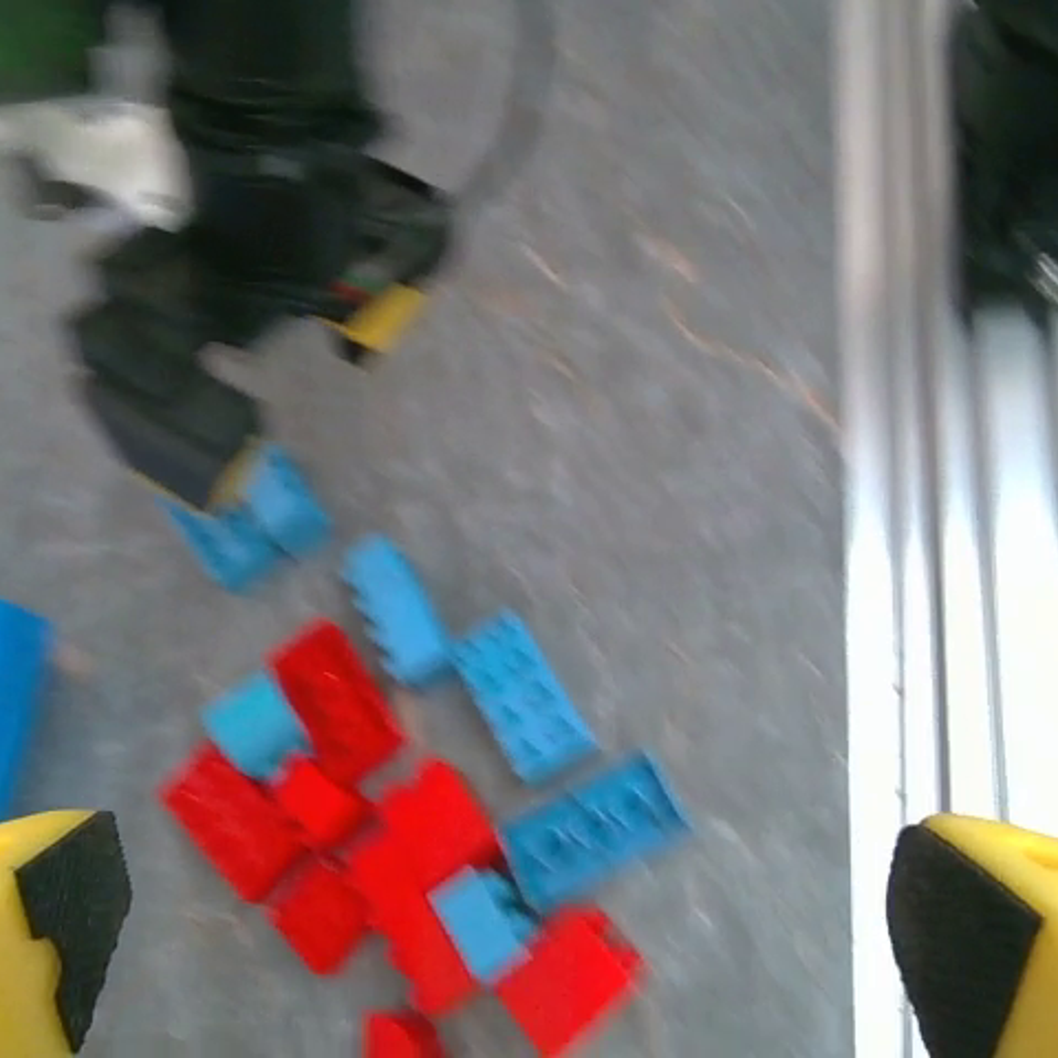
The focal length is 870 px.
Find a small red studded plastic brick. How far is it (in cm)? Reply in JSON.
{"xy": [327, 814], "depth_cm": 32.8}
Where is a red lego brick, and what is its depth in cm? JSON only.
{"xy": [234, 825], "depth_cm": 34.7}
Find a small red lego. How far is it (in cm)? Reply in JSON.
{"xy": [318, 913], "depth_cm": 32.5}
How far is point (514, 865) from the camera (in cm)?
31.3
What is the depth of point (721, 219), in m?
0.443
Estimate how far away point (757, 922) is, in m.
0.307
